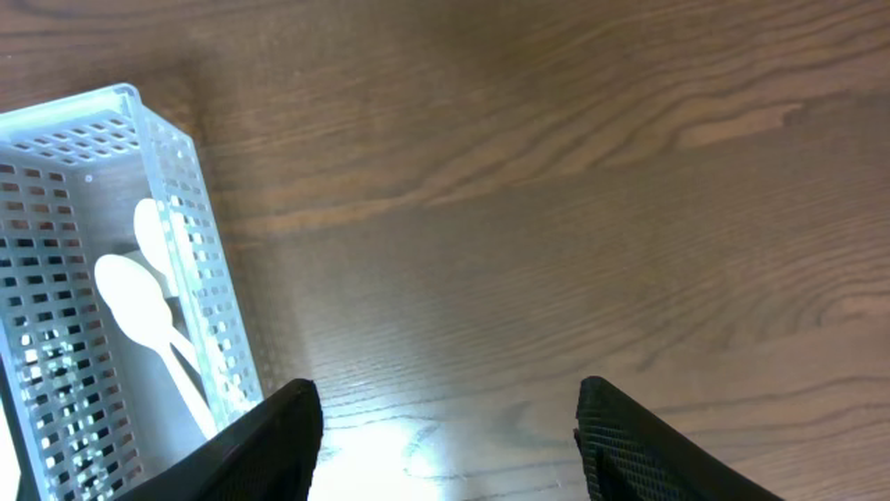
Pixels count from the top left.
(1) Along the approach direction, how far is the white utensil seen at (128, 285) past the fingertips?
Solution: Looks like 23.6 centimetres.
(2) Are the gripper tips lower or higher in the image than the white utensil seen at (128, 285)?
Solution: The gripper tips are lower in the image.
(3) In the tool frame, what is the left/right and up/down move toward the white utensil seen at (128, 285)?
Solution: Move the gripper 24.9 centimetres to the left and 10.3 centimetres down.
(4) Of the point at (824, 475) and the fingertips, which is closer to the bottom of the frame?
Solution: The point at (824, 475) is closer to the bottom edge than the fingertips.
